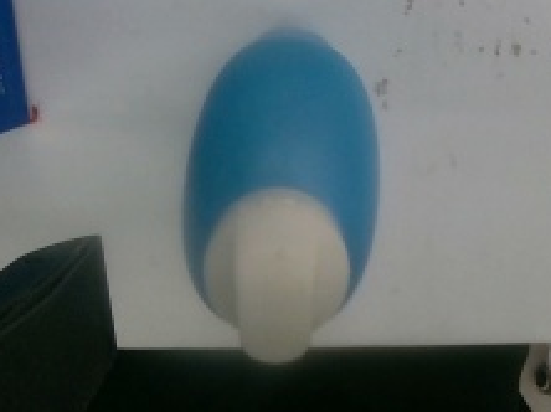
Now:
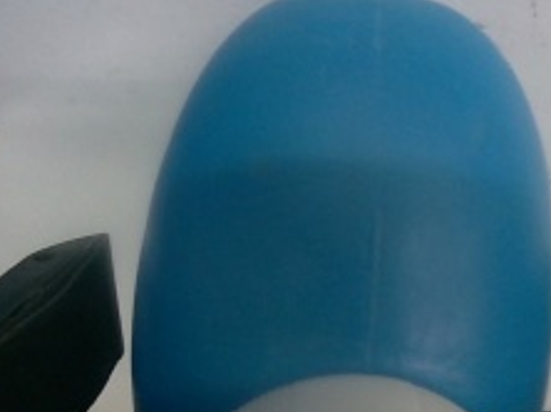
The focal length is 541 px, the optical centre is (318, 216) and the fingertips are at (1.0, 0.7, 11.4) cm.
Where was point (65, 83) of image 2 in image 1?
[99, 85]
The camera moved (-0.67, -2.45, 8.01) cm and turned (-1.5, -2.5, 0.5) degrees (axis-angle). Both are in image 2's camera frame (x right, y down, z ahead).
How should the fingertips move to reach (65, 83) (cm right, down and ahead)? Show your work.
Match in image 1: (99, 85)
Lens distortion: small
Without the rotation = (99, 85) rotated by (1.5, 2.5, -0.5) degrees = (124, 74)
Disparity in x = 124 − 65 = 59 px
Pixels from centre = 124 − 318 = -194 px
Depth = (focal length × move right − pixels from centre × move ahead) ÷ disparity = (541 × (-0.67) − (-194) × 8.01) ÷ 59 = (-362.47 − (-1553.94)) ÷ 59 = 1191.47 ÷ 59 = 20.2 cm
Right of the camera = (x − centre x) × depth ÷ focal length = (65 − 318) × 20.2 ÷ 541 = -9.4 cm
Down from the camera = (y − centre y) × depth ÷ focal length = (83 − 216) × 20.2 ÷ 541 = -5.0 cm
From the fingertips = (right, down, depth) − fingertips = (-9.4, -5.0, 20.2) − (1.0, 0.7, 11.4) = (-10.4, -5.7, 8.8) cm
Between the fingers? no
